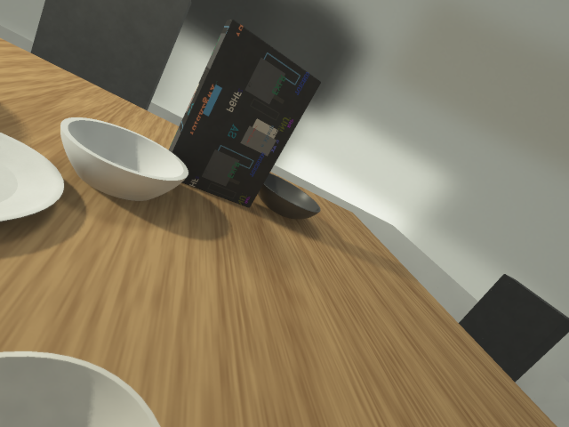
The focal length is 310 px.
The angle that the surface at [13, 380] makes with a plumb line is 19°.
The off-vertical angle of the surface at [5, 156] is 70°.
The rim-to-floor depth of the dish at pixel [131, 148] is 3 centimetres.
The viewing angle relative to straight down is 73°.
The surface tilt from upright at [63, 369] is 6°.
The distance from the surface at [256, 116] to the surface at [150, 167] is 13 centimetres.
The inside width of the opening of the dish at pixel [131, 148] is 10 centimetres.
